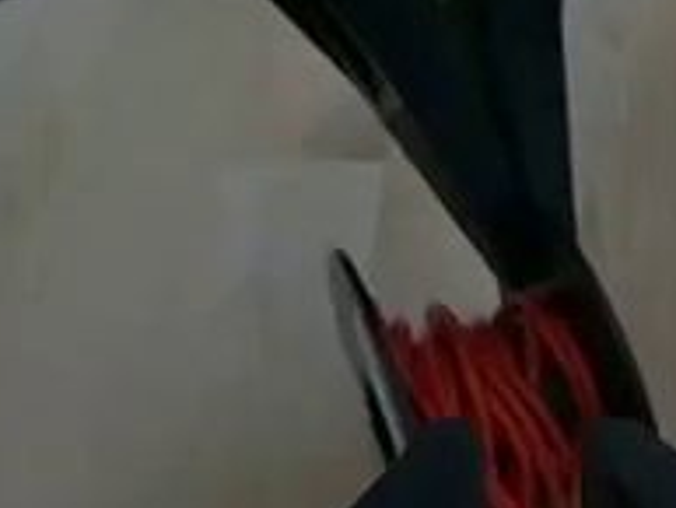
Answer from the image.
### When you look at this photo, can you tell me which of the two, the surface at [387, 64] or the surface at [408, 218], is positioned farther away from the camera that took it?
the surface at [408, 218]

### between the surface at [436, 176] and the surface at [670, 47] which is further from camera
the surface at [670, 47]

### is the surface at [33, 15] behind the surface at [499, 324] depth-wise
yes

